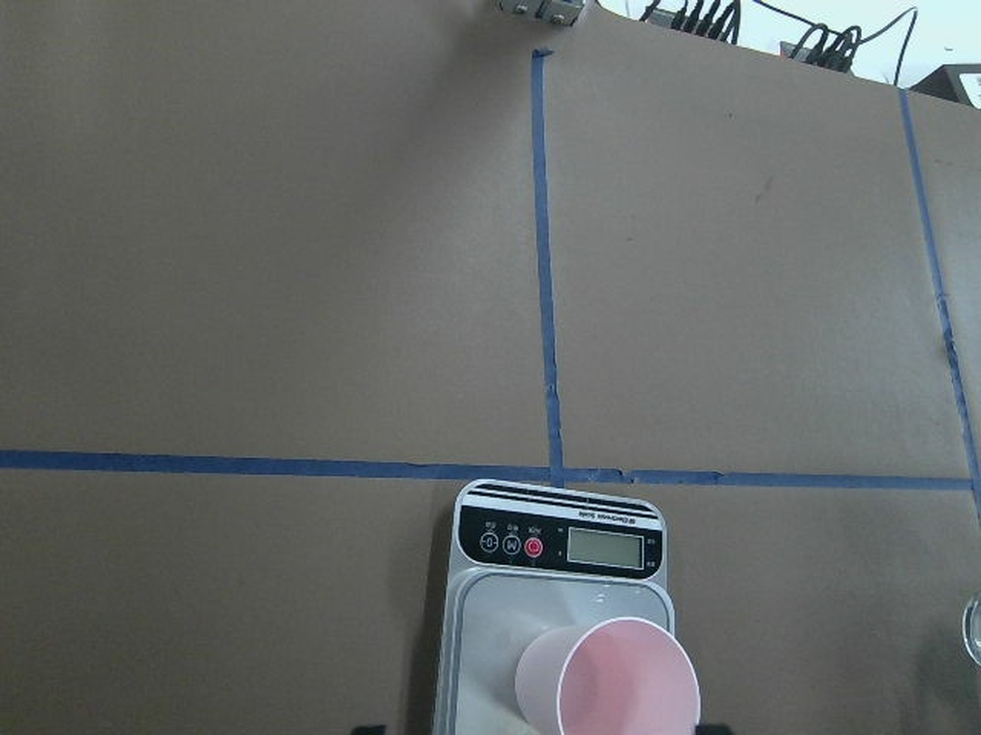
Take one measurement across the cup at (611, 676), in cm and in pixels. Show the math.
Real size ≈ 9.7 cm
Endpoints: (515, 676), (695, 676)
Size in the image = 695 - 515 = 180 px
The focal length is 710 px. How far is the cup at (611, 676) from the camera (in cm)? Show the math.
Distance = focal length * real size / size in the image = 710 * 9.7 / 180 = 38.3 cm
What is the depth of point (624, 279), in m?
0.55
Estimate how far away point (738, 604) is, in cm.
50.5
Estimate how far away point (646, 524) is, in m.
0.48
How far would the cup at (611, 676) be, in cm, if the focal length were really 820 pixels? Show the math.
Distance = focal length * real size / size in the image = 820 * 9.7 / 180 = 44.2 cm
